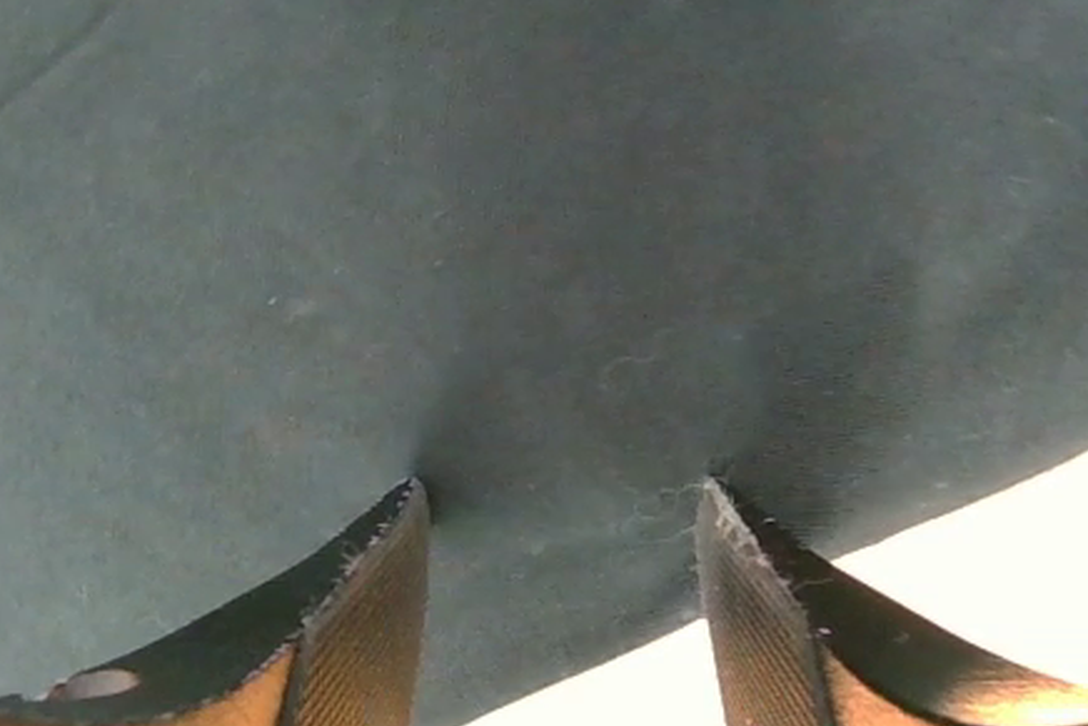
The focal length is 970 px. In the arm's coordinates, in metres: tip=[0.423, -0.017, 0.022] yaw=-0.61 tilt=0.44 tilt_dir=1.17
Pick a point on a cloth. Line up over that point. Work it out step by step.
Cloth: at (535, 111)
Spot straight below the gripper: (567, 501)
Offset right in the picture ≈ -0.004 m
Offset up in the picture ≈ 0.060 m
Picture right, in the arm's axes = (cos(yaw), sin(yaw)) = (cos(-0.61), sin(-0.61)) = (0.820, -0.573)
Picture up, in the arm's axes = (-sin(yaw), cos(yaw)) = (0.573, 0.820)
Move = offset right * picture right + offset up * picture up = -0.004 * (0.820, -0.573) + 0.060 * (0.573, 0.820) = (0.031, 0.051) m
Goal = tip + move = (0.423, -0.017) + (0.031, 0.051) = (0.454, 0.034) m
Length of the move = sqrt(0.031^2 + 0.051^2) = 0.060 m
Lined up before moving (within 0.02 m)? 0.060 >= 0.02, so no
